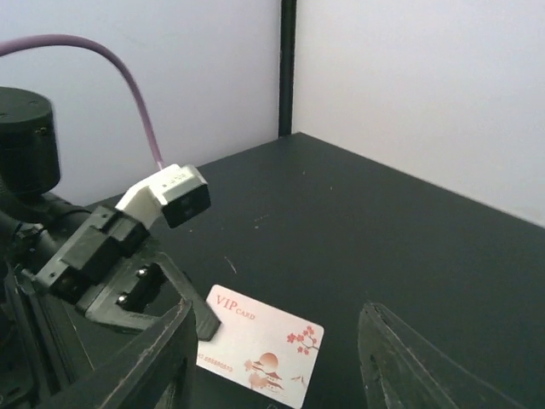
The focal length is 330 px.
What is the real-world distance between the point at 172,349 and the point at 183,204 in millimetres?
189

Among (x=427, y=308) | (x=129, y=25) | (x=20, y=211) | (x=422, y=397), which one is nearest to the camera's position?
(x=422, y=397)

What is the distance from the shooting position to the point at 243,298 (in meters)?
0.241

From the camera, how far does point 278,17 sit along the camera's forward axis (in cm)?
83.8

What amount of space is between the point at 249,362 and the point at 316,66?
2.637 ft

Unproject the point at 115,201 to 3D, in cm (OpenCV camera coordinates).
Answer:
(-30.7, -0.8, 66.4)

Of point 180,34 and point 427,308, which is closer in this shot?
point 427,308

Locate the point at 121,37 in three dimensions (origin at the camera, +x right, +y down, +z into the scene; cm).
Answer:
(-28.1, -31.9, 62.9)

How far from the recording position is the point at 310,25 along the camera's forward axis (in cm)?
82.6

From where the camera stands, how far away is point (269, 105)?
945 millimetres

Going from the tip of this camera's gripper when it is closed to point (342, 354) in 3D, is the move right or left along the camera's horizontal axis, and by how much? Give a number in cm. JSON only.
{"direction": "right", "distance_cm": 8.3}

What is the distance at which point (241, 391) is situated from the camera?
0.352 metres

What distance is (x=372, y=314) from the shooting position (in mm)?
89

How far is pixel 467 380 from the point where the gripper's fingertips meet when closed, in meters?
0.050

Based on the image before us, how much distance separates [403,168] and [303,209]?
299 millimetres

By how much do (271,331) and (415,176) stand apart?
649mm

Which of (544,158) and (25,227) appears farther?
(544,158)

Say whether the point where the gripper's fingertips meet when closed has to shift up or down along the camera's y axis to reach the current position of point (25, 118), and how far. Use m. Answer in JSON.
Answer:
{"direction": "up", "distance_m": 0.089}

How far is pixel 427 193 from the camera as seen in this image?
69.4 cm

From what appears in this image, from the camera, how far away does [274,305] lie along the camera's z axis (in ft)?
1.471

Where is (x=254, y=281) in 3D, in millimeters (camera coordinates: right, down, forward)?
(-22, 110, 485)

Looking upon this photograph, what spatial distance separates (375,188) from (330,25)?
15.95 inches

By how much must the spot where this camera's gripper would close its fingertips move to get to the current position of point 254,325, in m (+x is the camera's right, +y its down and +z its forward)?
(-0.013, 0.049, 0.135)

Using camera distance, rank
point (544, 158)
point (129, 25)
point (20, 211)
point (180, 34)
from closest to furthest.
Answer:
point (20, 211)
point (544, 158)
point (129, 25)
point (180, 34)

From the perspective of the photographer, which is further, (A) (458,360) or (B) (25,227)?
(A) (458,360)

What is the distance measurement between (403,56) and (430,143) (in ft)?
0.623

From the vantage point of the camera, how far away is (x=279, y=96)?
0.954 metres
